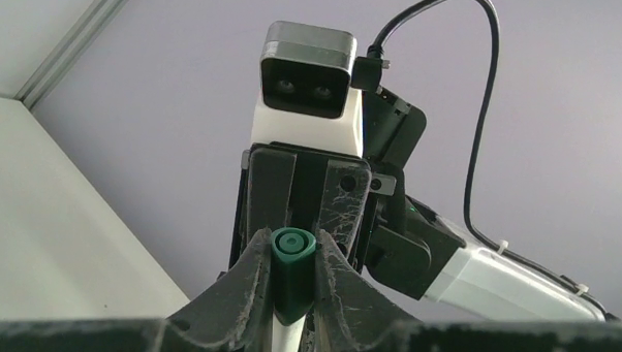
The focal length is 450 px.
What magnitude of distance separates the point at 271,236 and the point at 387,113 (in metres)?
0.18

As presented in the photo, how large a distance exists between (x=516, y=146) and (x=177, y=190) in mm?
583

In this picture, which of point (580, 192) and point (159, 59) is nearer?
point (580, 192)

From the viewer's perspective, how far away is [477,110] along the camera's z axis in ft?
2.39

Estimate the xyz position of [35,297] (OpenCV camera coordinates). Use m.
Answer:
(-0.319, 0.141, 0.497)

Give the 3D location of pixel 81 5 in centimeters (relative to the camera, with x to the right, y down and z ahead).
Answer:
(-40.7, -30.1, 77.9)

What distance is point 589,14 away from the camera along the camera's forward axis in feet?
2.31

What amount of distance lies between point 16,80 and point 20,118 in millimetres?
86

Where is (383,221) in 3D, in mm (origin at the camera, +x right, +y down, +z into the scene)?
(51, 32, 312)

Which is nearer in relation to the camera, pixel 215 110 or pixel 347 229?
pixel 347 229

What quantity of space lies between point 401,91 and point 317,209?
57.0cm

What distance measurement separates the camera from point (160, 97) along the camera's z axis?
0.81 m

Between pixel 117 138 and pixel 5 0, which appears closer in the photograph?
pixel 5 0

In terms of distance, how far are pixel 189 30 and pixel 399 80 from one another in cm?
38.1

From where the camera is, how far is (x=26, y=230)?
566mm

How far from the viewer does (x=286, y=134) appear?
23.1 centimetres

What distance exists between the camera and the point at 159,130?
2.642 feet

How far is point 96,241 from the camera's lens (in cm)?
66.3

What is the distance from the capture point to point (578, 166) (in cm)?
70.7

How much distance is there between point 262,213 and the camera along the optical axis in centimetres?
21.0

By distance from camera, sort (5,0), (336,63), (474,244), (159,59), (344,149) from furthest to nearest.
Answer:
(159,59)
(5,0)
(474,244)
(344,149)
(336,63)

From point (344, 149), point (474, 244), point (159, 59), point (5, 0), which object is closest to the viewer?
point (344, 149)

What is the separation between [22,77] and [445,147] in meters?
0.76
